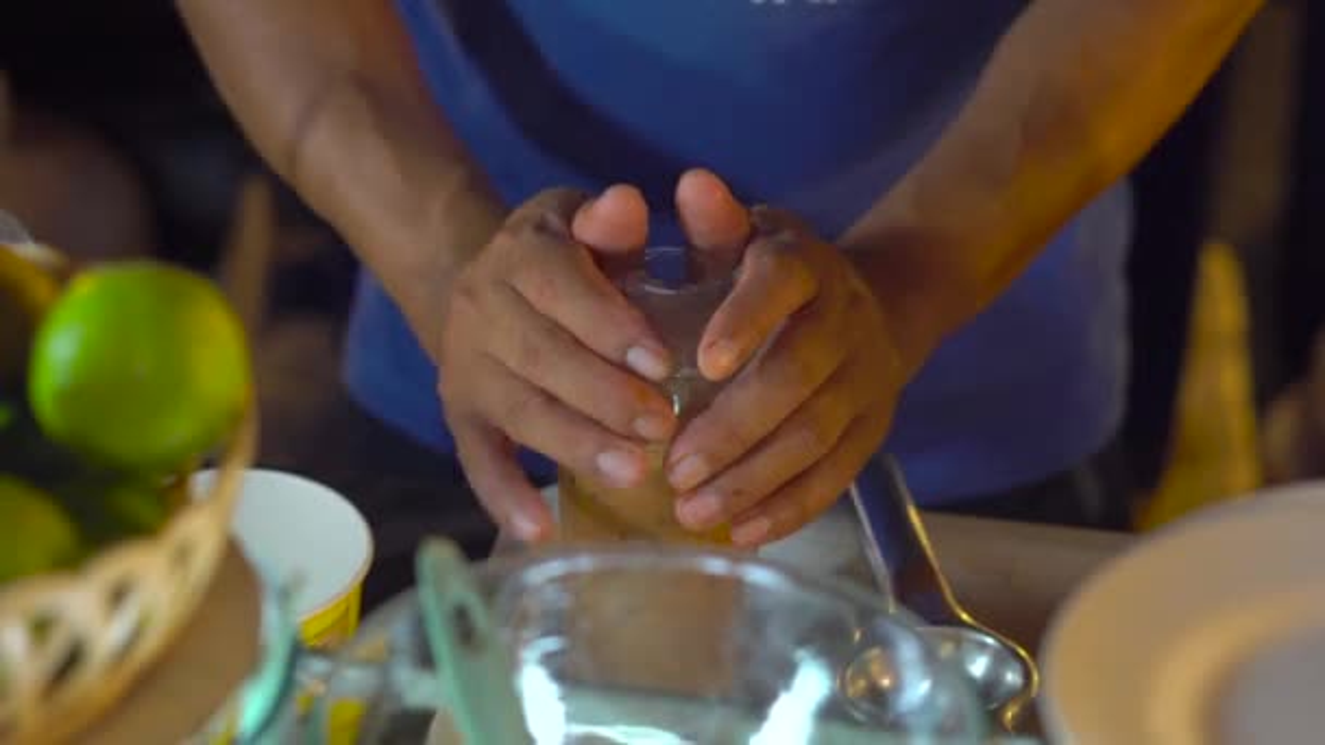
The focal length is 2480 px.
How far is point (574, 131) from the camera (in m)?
1.23
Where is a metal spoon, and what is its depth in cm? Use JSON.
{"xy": [935, 600], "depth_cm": 92.1}
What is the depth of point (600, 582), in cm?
82.6
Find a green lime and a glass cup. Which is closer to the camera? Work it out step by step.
Green lime: pixel (140, 367), depth: about 70.2 cm
Glass cup: pixel (687, 391), depth: about 99.2 cm
Comparison: 70.2 < 99.2
Answer: green lime
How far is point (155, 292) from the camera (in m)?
0.71
